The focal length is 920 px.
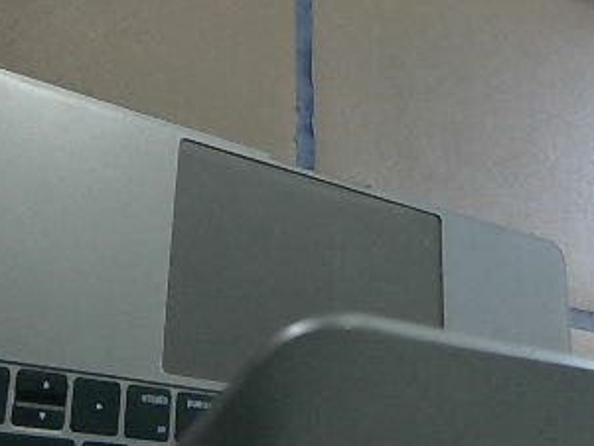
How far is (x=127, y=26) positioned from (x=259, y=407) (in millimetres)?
221

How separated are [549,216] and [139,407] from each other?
0.260 m

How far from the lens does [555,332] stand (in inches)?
17.76

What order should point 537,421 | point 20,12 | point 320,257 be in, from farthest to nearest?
point 320,257, point 20,12, point 537,421

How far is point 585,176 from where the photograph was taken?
20.01 inches

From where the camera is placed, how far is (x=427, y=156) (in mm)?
430

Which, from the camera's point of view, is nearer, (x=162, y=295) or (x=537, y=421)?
(x=537, y=421)

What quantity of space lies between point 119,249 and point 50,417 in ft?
0.197

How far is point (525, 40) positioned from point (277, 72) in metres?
0.182

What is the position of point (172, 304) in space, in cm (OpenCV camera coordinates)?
(-4.3, 2.8, 31.8)

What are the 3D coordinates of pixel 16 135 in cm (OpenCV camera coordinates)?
(-9.2, -2.9, 29.3)

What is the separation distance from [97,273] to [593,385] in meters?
0.177

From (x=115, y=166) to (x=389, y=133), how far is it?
148 mm

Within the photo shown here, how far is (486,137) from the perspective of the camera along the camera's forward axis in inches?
18.20

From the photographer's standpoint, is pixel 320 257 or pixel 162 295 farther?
pixel 320 257

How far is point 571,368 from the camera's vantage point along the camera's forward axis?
16.6 centimetres

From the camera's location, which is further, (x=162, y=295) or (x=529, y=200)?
(x=529, y=200)

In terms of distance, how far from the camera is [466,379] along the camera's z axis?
6.28 inches

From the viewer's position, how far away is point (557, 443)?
0.182m

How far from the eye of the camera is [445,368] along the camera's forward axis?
15.6 centimetres

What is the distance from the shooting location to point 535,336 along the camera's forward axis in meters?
0.440

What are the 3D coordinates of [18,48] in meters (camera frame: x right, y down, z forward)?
(-0.096, -0.060, 0.307)

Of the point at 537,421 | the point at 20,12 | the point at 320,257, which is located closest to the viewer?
the point at 537,421
